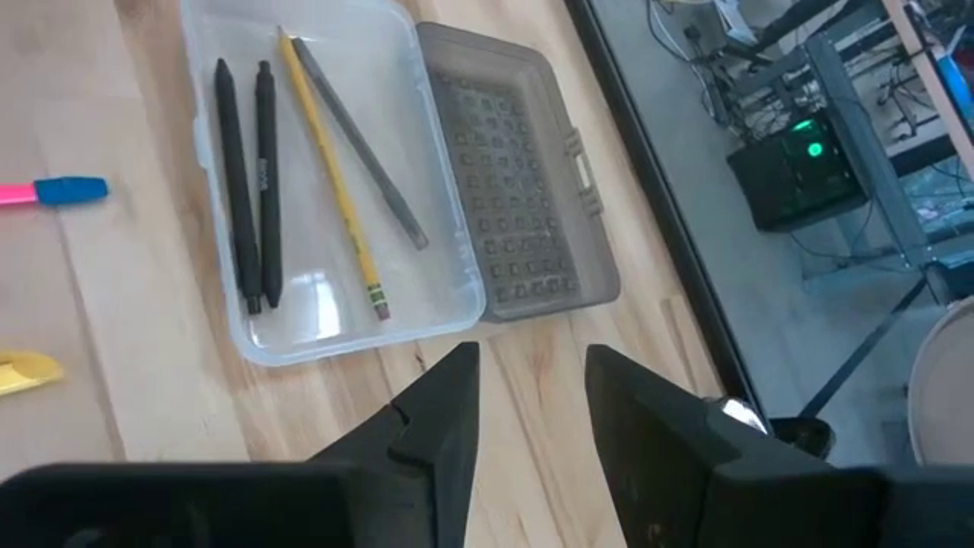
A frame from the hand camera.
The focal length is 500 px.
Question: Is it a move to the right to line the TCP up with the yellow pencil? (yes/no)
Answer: no

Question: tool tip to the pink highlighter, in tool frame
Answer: 7.7 inches left, 0.6 inches up and 4.5 inches forward

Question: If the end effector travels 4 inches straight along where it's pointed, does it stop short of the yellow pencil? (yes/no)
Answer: yes

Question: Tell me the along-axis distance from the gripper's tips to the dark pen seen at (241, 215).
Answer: about 5.9 inches

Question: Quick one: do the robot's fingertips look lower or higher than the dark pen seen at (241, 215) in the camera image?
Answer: lower

